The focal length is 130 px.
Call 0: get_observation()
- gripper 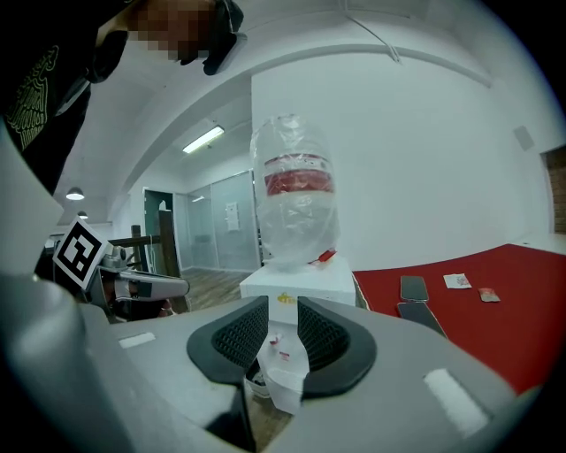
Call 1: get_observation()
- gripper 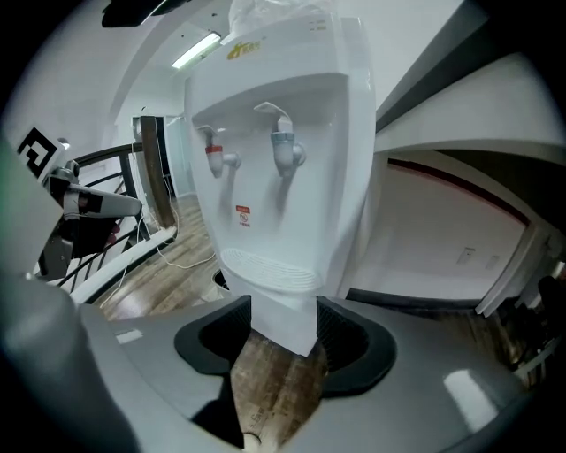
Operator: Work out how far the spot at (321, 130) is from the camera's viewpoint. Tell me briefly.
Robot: 13 cm or so.
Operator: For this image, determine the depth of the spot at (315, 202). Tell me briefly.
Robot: Close to 18 cm.
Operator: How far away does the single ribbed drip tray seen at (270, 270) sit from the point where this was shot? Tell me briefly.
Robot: 24 cm, roughly.
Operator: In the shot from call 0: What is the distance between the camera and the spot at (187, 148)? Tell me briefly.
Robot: Roughly 215 cm from the viewpoint.
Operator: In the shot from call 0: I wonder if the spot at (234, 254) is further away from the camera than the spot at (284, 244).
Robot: yes
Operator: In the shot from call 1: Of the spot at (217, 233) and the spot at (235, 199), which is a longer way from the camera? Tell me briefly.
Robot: Probably the spot at (217, 233).
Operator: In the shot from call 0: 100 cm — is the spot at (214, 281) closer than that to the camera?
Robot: no
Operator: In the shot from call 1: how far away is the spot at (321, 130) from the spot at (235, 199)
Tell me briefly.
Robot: Around 18 cm, point to point.
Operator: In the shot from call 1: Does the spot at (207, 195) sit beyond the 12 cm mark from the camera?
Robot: yes
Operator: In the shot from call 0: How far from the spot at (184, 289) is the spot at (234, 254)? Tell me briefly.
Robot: Straight line: 295 cm.
